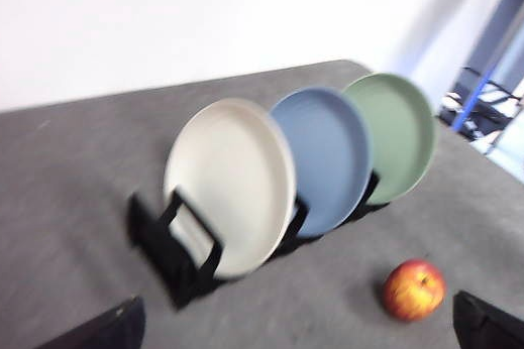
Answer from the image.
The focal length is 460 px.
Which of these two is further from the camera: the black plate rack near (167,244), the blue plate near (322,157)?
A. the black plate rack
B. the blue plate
B.
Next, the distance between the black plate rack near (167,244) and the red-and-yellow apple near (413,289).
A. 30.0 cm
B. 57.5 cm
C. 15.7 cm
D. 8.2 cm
A.
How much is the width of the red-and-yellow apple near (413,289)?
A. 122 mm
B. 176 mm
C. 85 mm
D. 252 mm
C.
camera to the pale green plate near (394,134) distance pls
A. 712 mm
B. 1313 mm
A.
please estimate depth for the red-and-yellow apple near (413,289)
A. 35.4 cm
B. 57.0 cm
B.
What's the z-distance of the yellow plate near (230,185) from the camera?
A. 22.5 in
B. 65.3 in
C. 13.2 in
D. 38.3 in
A.
